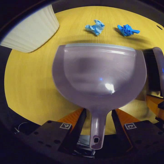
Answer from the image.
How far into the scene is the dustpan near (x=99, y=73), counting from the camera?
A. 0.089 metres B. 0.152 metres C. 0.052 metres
B

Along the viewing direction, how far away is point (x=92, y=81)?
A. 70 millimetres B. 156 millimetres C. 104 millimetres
B

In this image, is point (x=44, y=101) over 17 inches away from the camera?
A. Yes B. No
B

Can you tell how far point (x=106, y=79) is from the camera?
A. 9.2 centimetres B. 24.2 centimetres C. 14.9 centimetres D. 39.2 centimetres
C

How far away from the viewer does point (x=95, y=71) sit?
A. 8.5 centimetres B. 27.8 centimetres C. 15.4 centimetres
C

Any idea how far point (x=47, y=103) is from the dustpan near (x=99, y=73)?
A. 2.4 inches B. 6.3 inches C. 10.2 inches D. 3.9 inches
B

